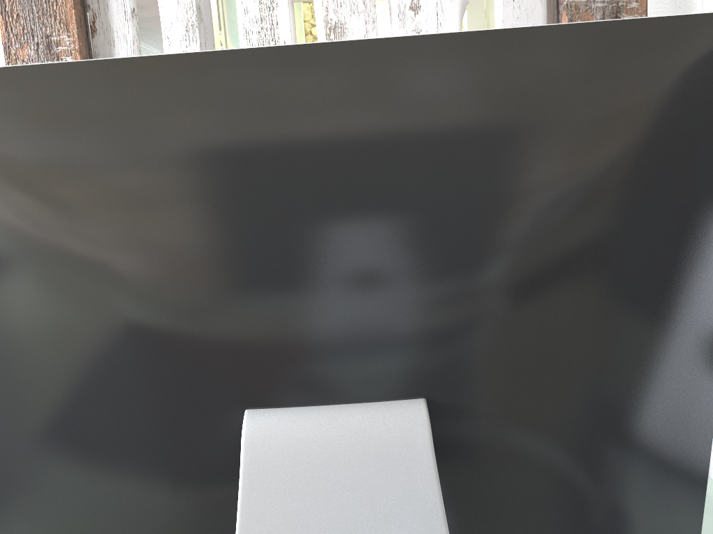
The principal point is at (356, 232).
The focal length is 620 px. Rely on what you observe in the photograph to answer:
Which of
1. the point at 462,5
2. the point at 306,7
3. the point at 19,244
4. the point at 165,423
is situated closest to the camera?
the point at 19,244

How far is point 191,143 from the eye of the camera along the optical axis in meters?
0.33

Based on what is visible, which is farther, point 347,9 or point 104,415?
point 347,9

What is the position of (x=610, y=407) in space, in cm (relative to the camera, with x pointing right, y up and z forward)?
(15, -11, 37)

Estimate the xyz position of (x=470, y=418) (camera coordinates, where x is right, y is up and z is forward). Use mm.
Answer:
(67, -110, 363)

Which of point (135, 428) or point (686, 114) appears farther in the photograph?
point (135, 428)

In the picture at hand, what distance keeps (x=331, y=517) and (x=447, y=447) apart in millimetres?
79

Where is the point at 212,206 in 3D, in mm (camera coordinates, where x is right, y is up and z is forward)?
(-78, 14, 332)

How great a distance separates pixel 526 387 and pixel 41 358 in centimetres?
28

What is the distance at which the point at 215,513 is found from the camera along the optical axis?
0.38 metres

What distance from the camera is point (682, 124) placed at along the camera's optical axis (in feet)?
1.07

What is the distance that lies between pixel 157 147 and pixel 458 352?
20 cm

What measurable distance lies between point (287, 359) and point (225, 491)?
100 millimetres

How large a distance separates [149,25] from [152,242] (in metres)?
8.75

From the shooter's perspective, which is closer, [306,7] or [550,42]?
[550,42]

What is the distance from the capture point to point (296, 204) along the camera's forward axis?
0.33m

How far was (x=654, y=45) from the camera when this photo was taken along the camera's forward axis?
12.5 inches

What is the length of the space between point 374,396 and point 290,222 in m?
0.11

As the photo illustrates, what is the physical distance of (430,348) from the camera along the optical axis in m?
0.35

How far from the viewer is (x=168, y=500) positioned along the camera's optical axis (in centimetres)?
38

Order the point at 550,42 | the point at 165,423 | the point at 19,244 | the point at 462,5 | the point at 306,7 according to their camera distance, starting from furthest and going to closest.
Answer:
the point at 306,7 > the point at 462,5 > the point at 165,423 > the point at 19,244 > the point at 550,42

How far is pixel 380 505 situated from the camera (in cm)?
34

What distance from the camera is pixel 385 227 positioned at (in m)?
0.33
